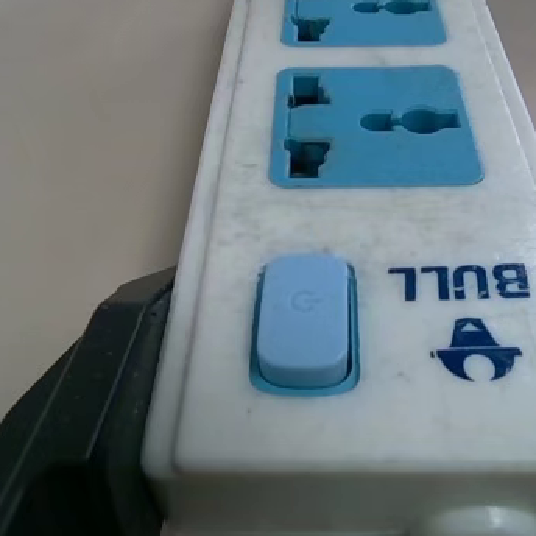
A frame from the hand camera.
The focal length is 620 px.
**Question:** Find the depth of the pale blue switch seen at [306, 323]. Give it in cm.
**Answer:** Close to 7.3 cm.

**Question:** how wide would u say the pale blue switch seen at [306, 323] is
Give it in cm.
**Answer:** My estimate is 1.1 cm.

